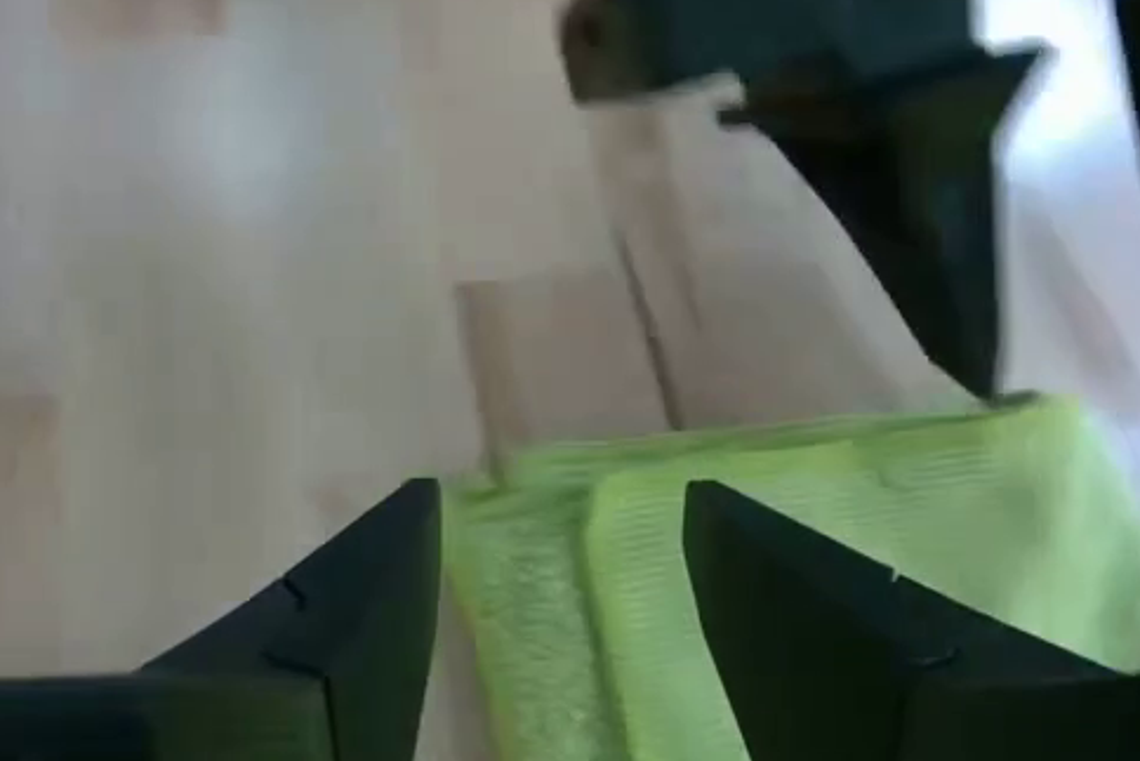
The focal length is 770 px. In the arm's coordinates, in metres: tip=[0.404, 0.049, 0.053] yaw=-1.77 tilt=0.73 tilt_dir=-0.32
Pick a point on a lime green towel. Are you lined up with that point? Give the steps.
Lime green towel: pixel (981, 498)
Spot straight below the gripper: (527, 570)
Gap right in the image ≈ 0.104 m
Gap up in the image ≈ 0.018 m
Image right, in the arm's axes = (cos(yaw), sin(yaw)) = (cos(-1.77), sin(-1.77)) = (-0.198, -0.980)
Image up, in the arm's axes = (-sin(yaw), cos(yaw)) = (0.980, -0.198)
Move = gap right · image right + gap up · image up = 0.104 · (-0.198, -0.980) + 0.018 · (0.980, -0.198) = (-0.003, -0.105) m
Goal = tip + move = (0.404, 0.049) + (-0.003, -0.105) = (0.401, -0.056) m
Length of the move = √((-0.003)² + (-0.105)²) = 0.105 m
Lined up (within 0.02 m)? 0.105 ≥ 0.02, so no
